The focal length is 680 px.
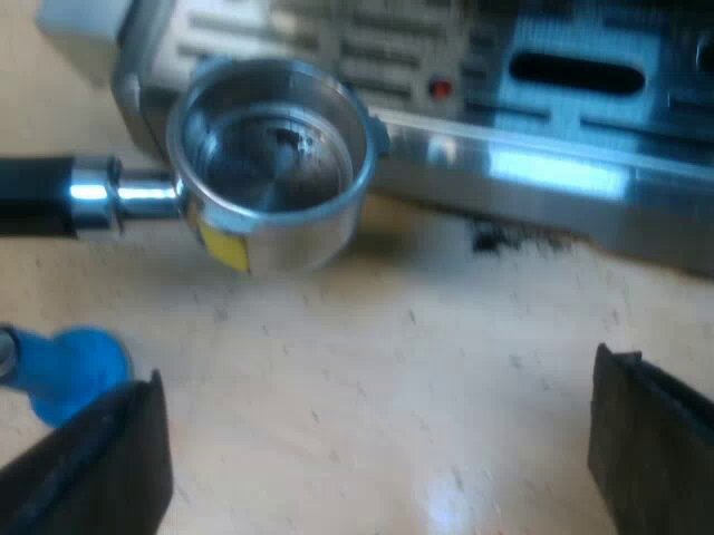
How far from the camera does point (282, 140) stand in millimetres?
241

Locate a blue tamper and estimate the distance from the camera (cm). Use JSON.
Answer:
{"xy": [73, 369], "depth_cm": 31.7}

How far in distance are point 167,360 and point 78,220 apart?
0.417 ft

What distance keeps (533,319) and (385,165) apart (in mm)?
100

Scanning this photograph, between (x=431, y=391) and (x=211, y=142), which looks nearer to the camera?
(x=211, y=142)

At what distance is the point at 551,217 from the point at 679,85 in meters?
0.073

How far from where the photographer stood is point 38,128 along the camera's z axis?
0.402 metres

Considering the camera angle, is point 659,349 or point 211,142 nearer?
point 211,142

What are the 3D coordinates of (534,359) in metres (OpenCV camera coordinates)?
(0.077, 0.037, 0.312)

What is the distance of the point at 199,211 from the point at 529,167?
144 mm

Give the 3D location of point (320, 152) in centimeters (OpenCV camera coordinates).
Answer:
(-1.6, -4.5, 24.0)

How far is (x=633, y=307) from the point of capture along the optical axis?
0.314 metres

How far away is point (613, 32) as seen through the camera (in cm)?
29.6

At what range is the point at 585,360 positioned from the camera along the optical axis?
1.013ft

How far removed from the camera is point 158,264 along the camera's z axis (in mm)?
360

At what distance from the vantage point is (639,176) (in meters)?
0.275

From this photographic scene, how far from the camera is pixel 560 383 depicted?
307 millimetres
